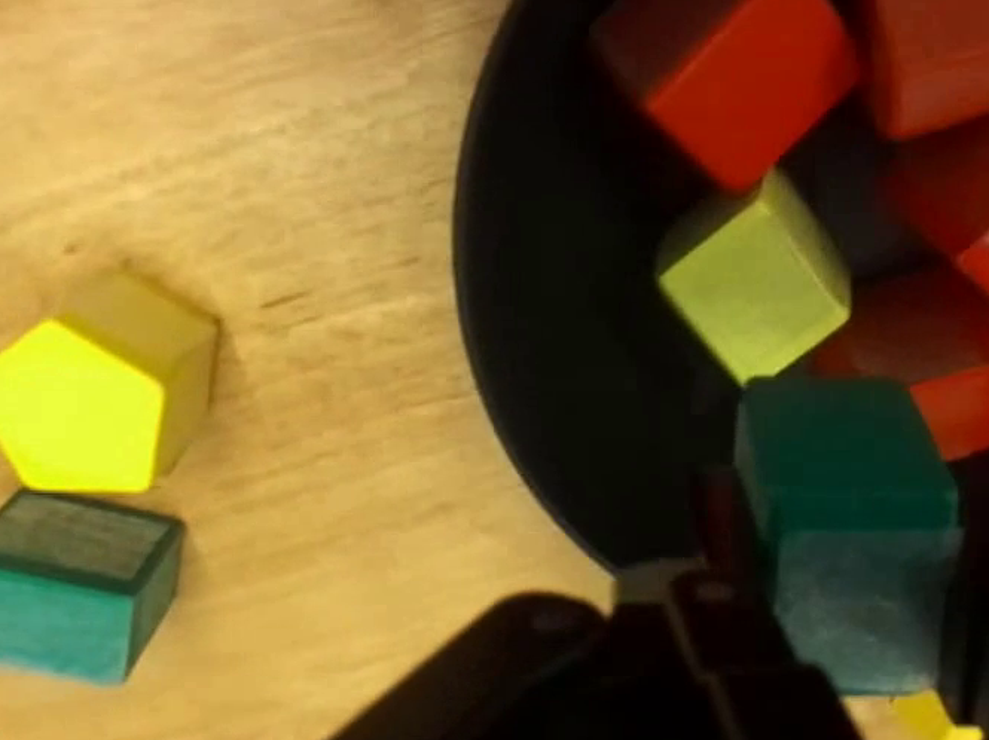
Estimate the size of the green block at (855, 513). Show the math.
Real span ≈ 4.9 cm
Edges: (822, 379), (902, 696)
Span in pixels = √((902 − 822)² + (696 − 379)²) = 327 px
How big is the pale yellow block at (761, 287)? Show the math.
Real span ≈ 3.7 cm
Edges: (705, 207), (806, 351)
Span in pixels = √((806 − 705)² + (351 − 207)²) = 176 px
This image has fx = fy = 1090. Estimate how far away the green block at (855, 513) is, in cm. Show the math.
Depth = focal length × real span / span in pixels = 1090 × 4.9 / 327 = 16.3 cm
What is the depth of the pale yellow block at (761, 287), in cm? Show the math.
Depth = focal length × real span / span in pixels = 1090 × 3.7 / 176 = 22.9 cm
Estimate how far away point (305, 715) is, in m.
0.311
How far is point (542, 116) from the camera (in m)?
0.212
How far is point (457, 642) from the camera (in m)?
0.116
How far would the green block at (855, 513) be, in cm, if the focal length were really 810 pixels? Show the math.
Depth = focal length × real span / span in pixels = 810 × 4.9 / 327 = 12.1 cm
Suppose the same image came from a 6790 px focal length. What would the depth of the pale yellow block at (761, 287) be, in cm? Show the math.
Depth = focal length × real span / span in pixels = 6790 × 3.7 / 176 = 142.7 cm
